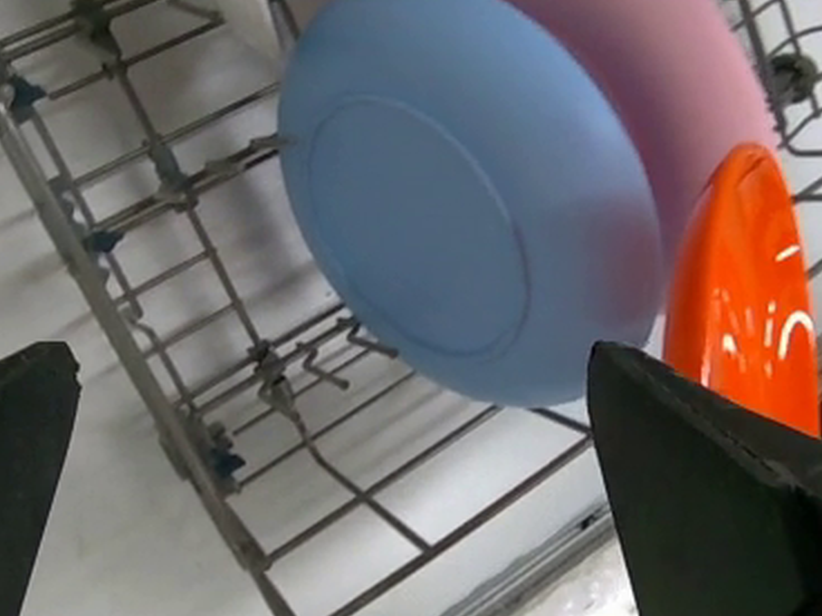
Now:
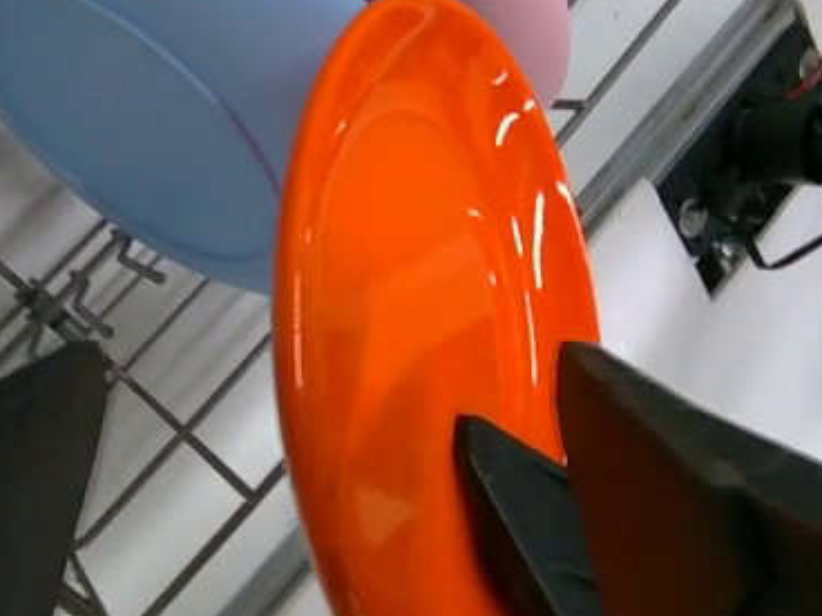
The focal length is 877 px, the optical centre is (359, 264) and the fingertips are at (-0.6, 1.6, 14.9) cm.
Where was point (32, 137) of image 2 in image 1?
[315, 224]
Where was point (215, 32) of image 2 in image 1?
[525, 165]
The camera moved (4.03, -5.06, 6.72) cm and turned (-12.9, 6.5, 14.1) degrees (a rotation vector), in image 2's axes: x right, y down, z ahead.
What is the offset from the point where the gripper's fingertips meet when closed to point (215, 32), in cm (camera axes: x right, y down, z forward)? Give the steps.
In image 1: (525, 165)
Lens distortion: small
Without the rotation = (525, 165) rotated by (12.9, -6.5, -14.1) degrees = (376, -67)
Disparity in x = 376 - 215 = 161 px
Pixels from centre = 376 - 359 = 17 px
Depth = (focal length * move right - pixels from centre * move ahead) / disparity = (877 * 4.03 - 17 * 6.72) / 161 = (3534.31 - 114.24) / 161 = 3420.07 / 161 = 21.2 cm
Right of the camera = (x - centre x) * depth / focal length = (215 - 359) * 21.2 / 877 = -3.5 cm
Down from the camera = (y - centre y) * depth / focal length = (32 - 264) * 21.2 / 877 = -5.6 cm
From the fingertips = (right, down, depth) - fingertips = (-3.5, -5.6, 21.2) - (-0.6, 1.6, 14.9) = (-2.9, -7.2, 6.3) cm
Is that point where the fingertips would close? no
